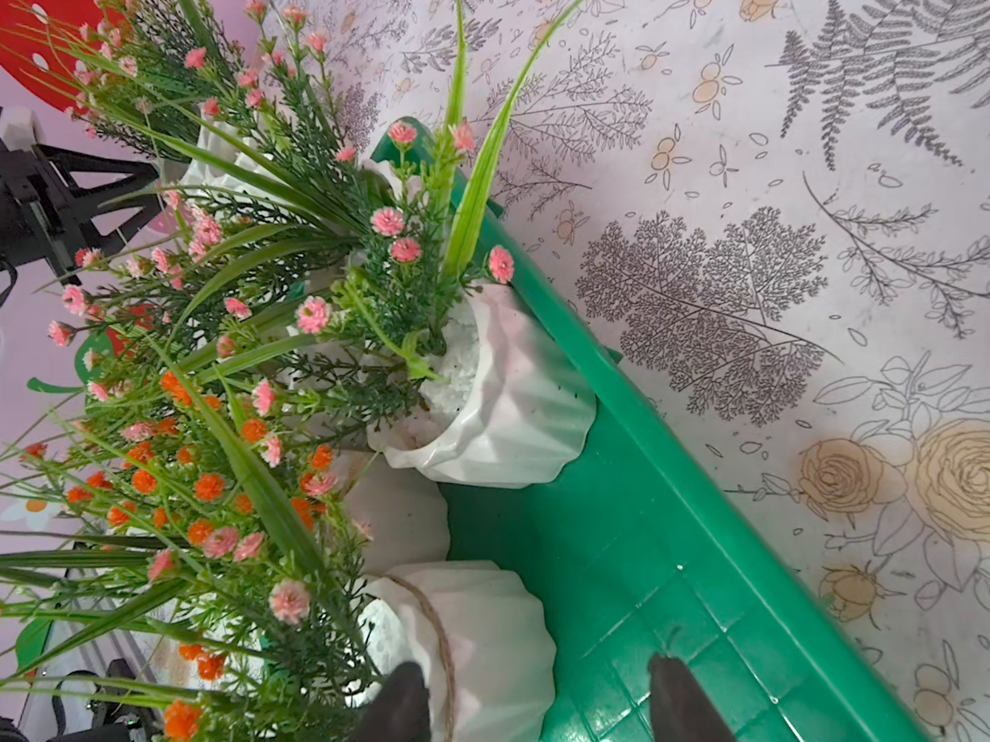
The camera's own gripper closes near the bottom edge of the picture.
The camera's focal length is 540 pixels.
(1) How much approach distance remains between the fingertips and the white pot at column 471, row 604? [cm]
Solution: 10.9
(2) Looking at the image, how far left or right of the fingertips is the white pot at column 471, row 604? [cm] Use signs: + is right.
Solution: -2.9
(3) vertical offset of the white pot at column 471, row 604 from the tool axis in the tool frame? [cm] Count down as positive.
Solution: 9.6
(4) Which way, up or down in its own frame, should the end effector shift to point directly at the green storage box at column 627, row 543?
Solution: down
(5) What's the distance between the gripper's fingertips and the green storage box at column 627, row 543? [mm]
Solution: 163
